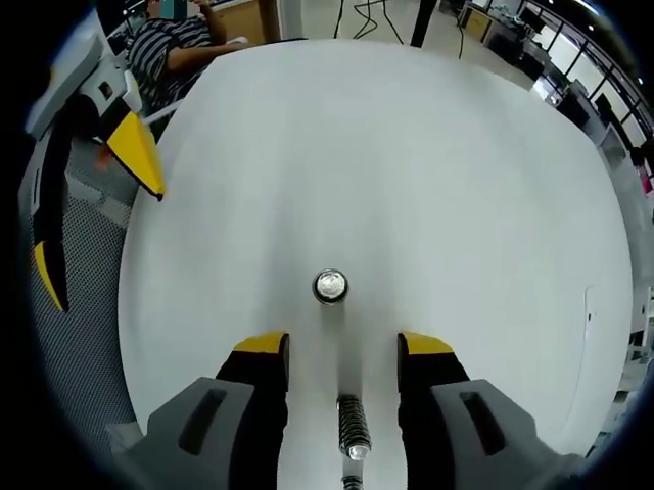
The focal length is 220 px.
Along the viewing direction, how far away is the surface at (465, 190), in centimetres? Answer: 16.3 centimetres
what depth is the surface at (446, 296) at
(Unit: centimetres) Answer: 13.7 centimetres
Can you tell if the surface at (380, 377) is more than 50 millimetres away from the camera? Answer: yes
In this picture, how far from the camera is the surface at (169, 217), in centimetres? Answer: 15.2 centimetres
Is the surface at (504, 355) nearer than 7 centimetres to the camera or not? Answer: no
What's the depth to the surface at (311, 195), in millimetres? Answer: 158 millimetres
